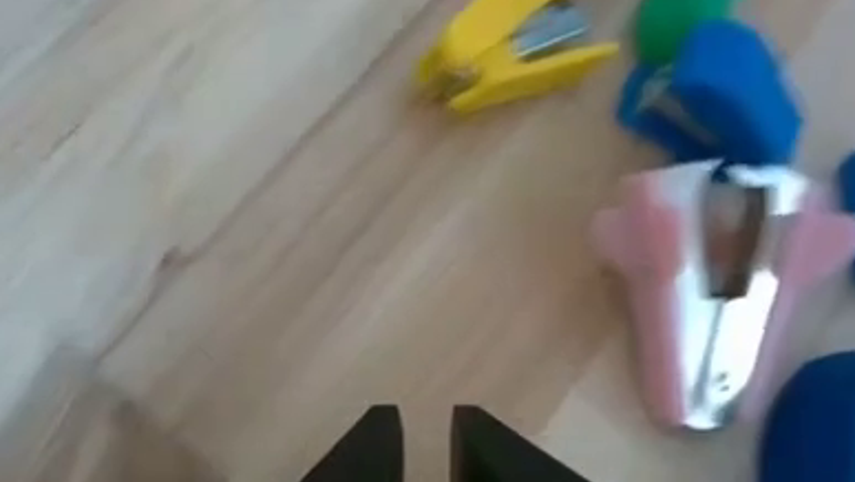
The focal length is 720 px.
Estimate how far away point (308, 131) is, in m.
0.148
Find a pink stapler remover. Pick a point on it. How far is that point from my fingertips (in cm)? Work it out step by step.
Where the fingertips would meet: at (429, 435), depth ≈ 11.0 cm
Pink stapler remover: at (708, 310), depth ≈ 14.8 cm
Ahead = object depth − fingertip depth = 14.8 − 11.0 = 3.8 cm
Right of the fingertips ≈ 6.1 cm
Down from the fingertips ≈ -1.9 cm
Straight-line distance = √(ahead² + right² + down²) = √(3.8² + 6.1² + (-1.9)²) = 7.4 cm
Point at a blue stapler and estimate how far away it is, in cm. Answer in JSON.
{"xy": [708, 105], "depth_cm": 15.0}
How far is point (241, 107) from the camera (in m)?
0.145
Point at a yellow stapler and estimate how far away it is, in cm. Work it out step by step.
Location: (513, 51)
Opposite edges: (437, 96), (570, 2)
Apparent size = √((570 − 437)² + (96 − 2)²) = 163 px
True size ≈ 3.6 cm
Depth = focal length × true size / apparent size = 720 × 3.6 / 163 = 15.9 cm
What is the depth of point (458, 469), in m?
0.097
